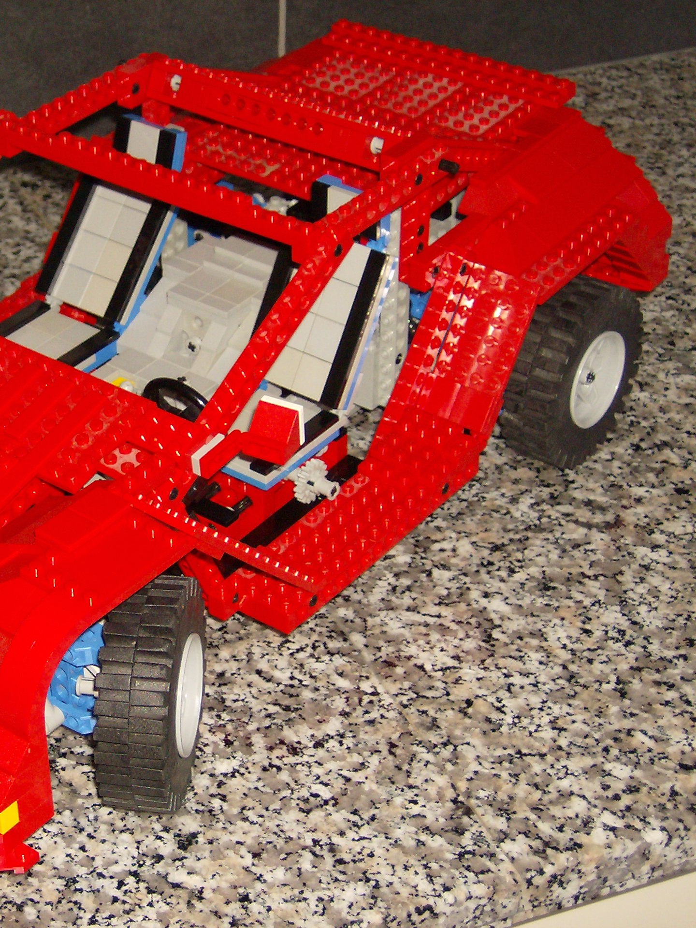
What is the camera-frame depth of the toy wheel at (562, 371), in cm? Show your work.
Opposite edges: (607, 283), (540, 459)
Real size across the view ≈ 8.3 cm
Size in the image = √((607 - 540)² + (459 - 283)²) = 188 px
Focal length ≈ 2010 px
Depth = focal length × real size / size in the image = 2010 × 8.3 / 188 = 88.7 cm
